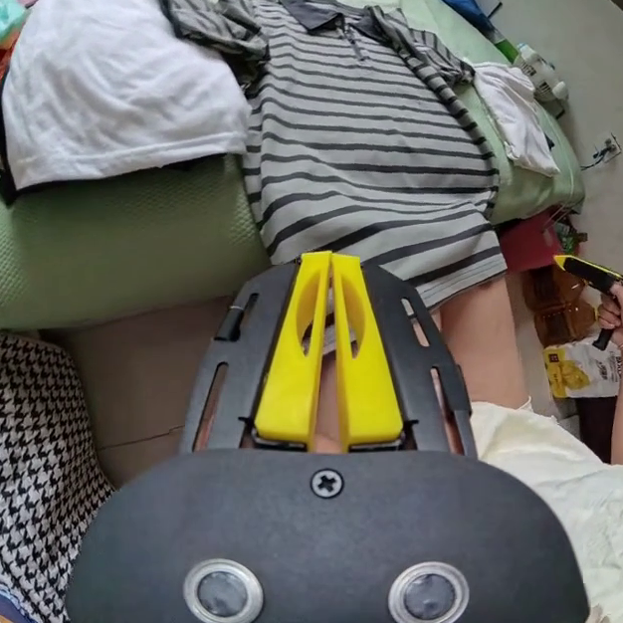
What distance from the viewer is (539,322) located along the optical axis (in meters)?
1.208

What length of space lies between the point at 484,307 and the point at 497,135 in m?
0.542

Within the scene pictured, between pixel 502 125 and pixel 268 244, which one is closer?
pixel 268 244

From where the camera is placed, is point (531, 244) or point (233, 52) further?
point (531, 244)

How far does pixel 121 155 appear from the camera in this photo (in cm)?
23.9

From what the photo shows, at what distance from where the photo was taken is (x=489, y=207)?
500mm

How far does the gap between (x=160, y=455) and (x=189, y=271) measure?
64.9cm

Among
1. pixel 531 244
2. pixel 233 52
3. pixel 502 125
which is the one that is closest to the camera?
pixel 233 52

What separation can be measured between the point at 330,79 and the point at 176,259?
443 mm

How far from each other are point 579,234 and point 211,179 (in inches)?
61.40

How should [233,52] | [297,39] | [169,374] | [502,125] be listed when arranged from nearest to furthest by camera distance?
[233,52], [297,39], [502,125], [169,374]

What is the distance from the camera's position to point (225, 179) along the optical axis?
35.2 centimetres

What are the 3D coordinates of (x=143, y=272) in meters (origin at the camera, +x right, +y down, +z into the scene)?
(-0.233, -0.047, 0.347)

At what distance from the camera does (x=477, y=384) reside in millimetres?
363

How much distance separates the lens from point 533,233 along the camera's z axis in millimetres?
993

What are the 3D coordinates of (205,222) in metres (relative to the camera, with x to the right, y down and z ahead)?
(-0.146, -0.117, 0.352)

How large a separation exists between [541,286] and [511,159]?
945 millimetres

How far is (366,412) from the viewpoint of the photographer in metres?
0.070

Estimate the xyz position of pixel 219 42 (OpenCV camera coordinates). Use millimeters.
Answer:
(-155, -406, 288)

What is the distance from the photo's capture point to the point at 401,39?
446 mm

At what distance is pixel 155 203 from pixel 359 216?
27.5 cm

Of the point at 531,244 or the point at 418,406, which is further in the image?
the point at 531,244

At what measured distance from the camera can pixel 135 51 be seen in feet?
0.702
